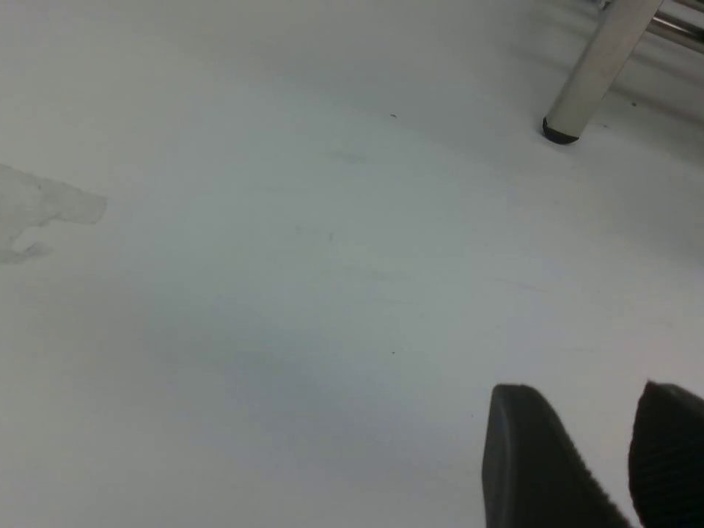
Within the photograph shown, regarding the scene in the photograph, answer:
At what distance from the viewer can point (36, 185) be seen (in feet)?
0.91

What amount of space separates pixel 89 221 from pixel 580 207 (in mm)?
254

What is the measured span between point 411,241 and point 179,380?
5.19 inches

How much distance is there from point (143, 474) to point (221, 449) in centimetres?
2.6

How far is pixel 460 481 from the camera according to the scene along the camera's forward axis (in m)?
0.24

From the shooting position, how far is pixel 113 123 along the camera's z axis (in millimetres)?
315

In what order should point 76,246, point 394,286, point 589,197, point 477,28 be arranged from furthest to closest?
point 477,28 → point 589,197 → point 394,286 → point 76,246

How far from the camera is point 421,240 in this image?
0.32m

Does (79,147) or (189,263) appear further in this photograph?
(79,147)

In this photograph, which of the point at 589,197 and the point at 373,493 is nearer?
the point at 373,493

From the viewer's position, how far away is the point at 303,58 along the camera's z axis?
0.40 metres

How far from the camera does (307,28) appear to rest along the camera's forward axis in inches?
16.56

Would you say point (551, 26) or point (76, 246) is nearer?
point (76, 246)

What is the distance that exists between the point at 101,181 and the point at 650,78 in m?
0.41

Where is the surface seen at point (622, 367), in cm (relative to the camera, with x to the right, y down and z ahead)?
(11.9, 4.6, 29.6)

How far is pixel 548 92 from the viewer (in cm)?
44.8

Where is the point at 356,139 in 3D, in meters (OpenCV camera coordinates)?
(0.002, -0.067, 0.357)

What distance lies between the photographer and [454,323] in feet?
0.94

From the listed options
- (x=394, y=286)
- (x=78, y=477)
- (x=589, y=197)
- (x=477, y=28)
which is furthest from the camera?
(x=477, y=28)

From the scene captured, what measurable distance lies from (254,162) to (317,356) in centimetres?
11.3

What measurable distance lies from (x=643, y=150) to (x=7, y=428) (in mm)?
388

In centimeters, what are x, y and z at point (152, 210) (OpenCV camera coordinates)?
(-8.6, -2.3, 28.5)

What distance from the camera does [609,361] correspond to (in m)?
0.30
